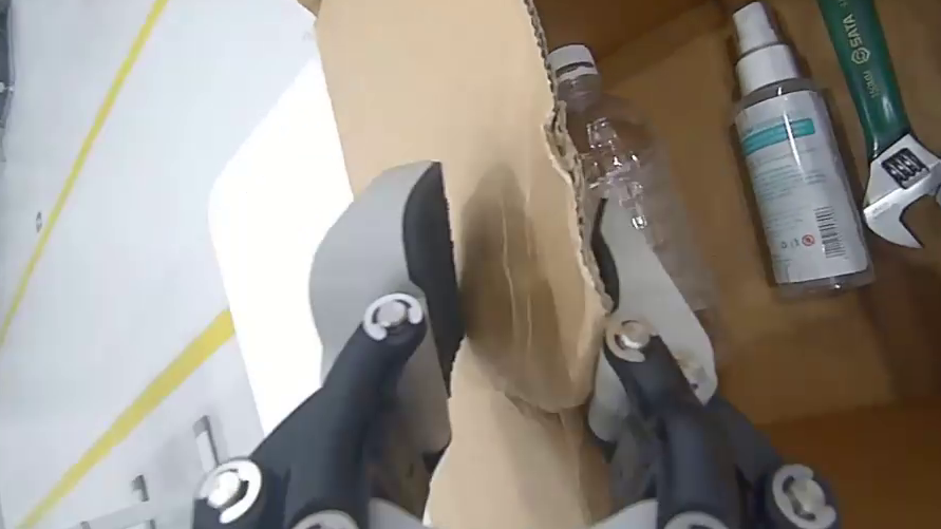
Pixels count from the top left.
Prompt: Range to the green-handled wrench?
Response: From the lens, the green-handled wrench is about 21.8 cm away.

Prompt: The spray bottle, length end to end?
Response: In real life, the spray bottle is about 13.9 cm long.

Prompt: What is the Euclidean distance between the spray bottle at (793, 170) and the green-handled wrench at (871, 83)?
Response: Going straight from the spray bottle to the green-handled wrench covers 5.3 cm.

Prompt: What's the camera depth reading for the spray bottle?
Response: The distance from the camera to the spray bottle is 21.9 cm.

